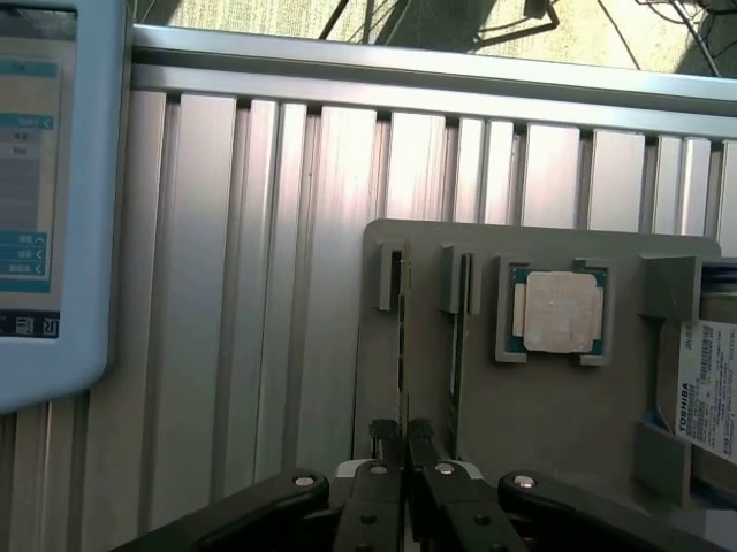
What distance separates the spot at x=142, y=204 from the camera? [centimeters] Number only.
25.3

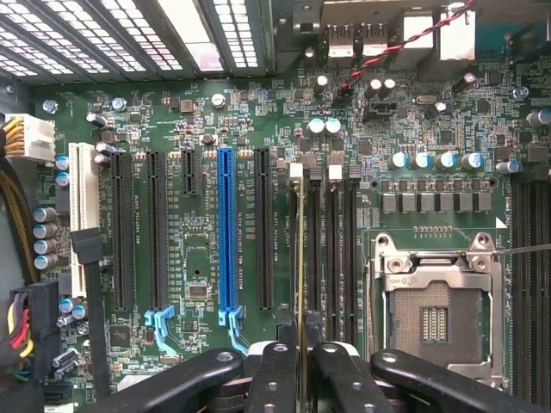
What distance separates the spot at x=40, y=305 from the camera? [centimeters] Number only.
18.4

